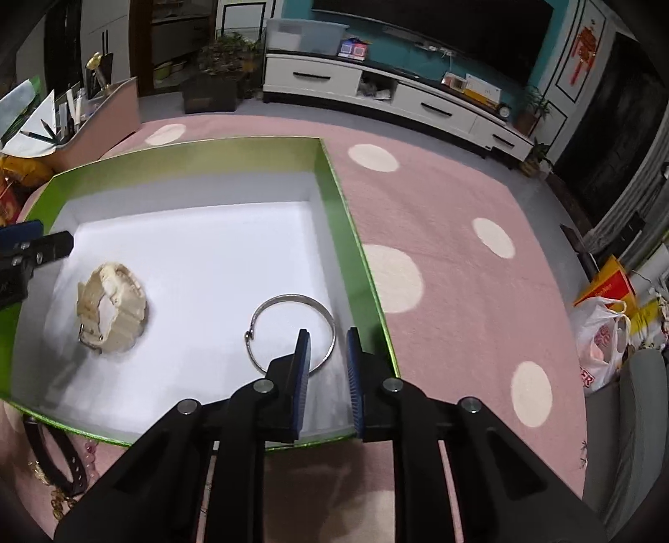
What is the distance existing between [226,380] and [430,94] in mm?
1800

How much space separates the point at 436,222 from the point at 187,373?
282mm

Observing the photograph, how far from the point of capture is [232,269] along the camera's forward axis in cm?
19.2

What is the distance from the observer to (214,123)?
32.2cm

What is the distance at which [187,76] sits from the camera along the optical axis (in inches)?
75.10

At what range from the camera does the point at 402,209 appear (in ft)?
0.906

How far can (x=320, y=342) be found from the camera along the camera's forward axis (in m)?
0.172

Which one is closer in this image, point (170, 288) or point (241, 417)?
point (241, 417)

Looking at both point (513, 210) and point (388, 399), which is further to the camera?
point (513, 210)

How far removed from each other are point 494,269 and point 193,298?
0.300m

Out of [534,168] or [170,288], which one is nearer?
[170,288]

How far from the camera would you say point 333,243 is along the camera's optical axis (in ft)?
0.579

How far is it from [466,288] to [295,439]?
0.718ft

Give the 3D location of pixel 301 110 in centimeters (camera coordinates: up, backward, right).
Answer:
(104.1, -142.6, -18.7)

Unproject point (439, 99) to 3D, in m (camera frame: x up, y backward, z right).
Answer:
(1.120, -1.289, 0.706)

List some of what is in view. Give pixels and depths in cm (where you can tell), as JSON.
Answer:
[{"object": "green-rimmed box", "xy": [335, 196], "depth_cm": 16.7}, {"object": "dark strap", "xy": [54, 455]}]

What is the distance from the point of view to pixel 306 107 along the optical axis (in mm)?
1478

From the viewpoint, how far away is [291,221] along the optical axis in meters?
0.228
